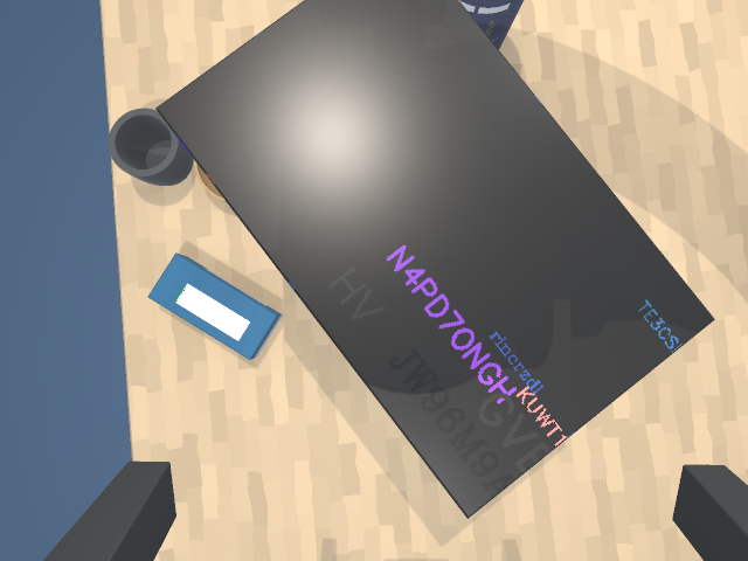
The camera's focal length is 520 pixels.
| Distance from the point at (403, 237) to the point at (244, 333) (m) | 0.248 |
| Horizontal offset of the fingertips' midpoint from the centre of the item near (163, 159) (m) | 0.231 |
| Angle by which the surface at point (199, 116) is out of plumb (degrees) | 90 |
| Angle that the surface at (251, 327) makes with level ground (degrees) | 0 |
